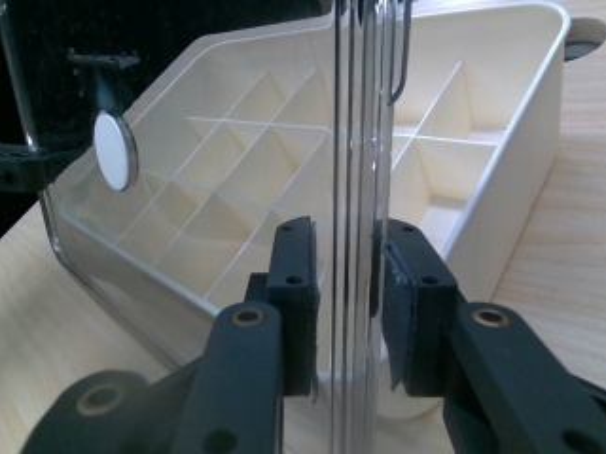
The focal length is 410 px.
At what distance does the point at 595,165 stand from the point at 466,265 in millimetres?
118

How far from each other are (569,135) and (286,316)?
224mm

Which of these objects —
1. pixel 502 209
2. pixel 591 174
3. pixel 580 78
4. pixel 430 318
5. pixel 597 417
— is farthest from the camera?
pixel 580 78

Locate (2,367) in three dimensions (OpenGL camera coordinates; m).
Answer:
(-0.258, -0.121, -0.352)

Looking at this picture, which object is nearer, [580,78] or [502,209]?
[502,209]

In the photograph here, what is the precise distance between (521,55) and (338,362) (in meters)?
0.198

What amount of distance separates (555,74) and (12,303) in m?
0.490

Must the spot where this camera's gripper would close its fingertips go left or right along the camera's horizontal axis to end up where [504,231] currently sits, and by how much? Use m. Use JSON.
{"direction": "right", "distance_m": 0.079}

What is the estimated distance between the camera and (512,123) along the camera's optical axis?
0.505ft

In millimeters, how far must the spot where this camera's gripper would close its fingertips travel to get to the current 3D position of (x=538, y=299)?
123

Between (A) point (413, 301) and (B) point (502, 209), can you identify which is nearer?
(A) point (413, 301)

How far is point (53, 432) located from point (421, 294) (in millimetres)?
59

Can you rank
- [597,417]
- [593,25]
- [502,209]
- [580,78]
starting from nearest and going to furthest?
1. [597,417]
2. [502,209]
3. [580,78]
4. [593,25]

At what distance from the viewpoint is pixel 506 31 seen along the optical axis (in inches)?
8.15

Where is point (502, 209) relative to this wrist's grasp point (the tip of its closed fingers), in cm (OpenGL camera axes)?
(7.2, 1.6, -5.5)

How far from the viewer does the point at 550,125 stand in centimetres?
19.6

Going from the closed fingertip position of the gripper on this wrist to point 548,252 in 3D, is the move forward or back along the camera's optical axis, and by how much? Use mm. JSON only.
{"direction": "forward", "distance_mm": 83}

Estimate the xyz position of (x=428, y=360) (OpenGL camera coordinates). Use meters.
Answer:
(0.024, -0.025, -0.077)

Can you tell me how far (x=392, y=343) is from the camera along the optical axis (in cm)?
8.6

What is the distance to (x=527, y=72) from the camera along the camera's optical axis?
216 mm

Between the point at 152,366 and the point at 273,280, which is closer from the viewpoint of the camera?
the point at 273,280

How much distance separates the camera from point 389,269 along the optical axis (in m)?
0.090

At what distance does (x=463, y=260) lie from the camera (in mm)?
147

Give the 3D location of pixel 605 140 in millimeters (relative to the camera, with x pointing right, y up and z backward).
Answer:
(161, 46, -215)

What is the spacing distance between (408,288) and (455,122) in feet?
0.640

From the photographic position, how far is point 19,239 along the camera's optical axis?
1.660ft

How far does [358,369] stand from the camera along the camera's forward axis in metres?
0.095
